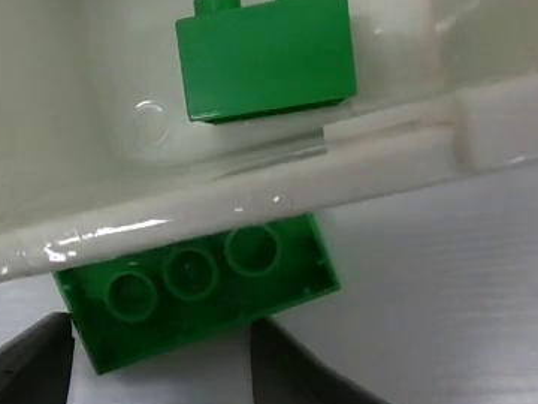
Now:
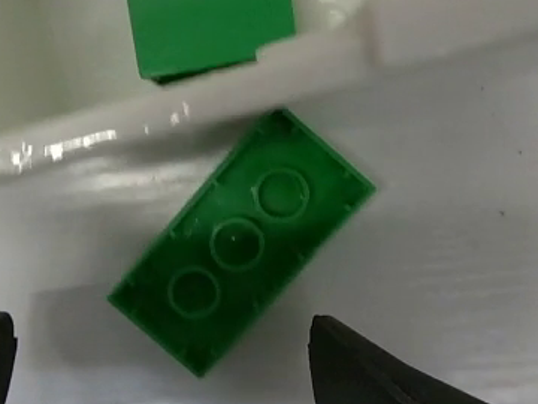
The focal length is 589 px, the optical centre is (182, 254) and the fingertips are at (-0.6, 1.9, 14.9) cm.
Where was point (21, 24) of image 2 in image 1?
[66, 57]
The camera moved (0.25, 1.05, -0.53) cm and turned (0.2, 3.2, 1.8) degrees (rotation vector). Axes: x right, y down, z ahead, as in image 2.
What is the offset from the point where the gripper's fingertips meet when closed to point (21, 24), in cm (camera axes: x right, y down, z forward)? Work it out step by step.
Same point in image 1: (66, 57)
Lens distortion: small
With the camera's turn undone = (66, 57) rotated by (-0.2, -3.2, -1.8) degrees = (25, 61)
Disparity in y = 61 - 24 = 37 px
Pixels from centre = 61 - 254 = -193 px
Depth = (focal length × move down - pixels from centre × move ahead) / disparity = (589 × 1.05 - (-193) × (-0.53)) / 37 = (618.45 - 102.29) / 37 = 516.16 / 37 = 14.0 cm
Right of the camera = (x - centre x) × depth / focal length = (21 - 182) × 14.0 / 589 = -3.8 cm
Down from the camera = (y - centre y) × depth / focal length = (24 - 254) × 14.0 / 589 = -5.5 cm
Offset = (right, down, depth) - fingertips = (-3.8, -5.5, 14.0) - (-0.6, 1.9, 14.9) = (-3.2, -7.4, -0.9) cm
Between the fingers? no
